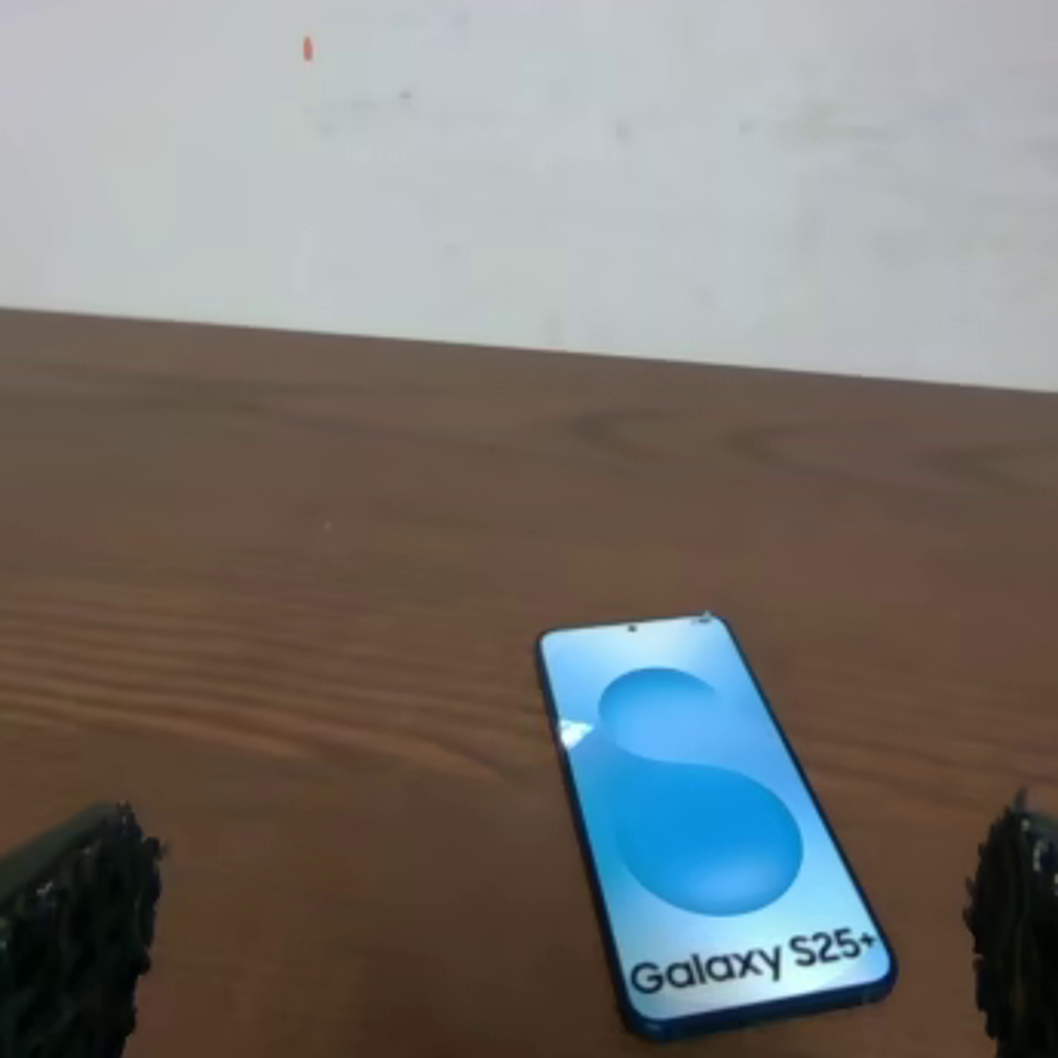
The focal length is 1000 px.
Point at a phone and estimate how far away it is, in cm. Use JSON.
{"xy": [740, 930], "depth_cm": 26.9}
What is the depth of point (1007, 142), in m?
0.539
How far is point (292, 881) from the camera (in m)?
0.287
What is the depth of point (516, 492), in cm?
47.9
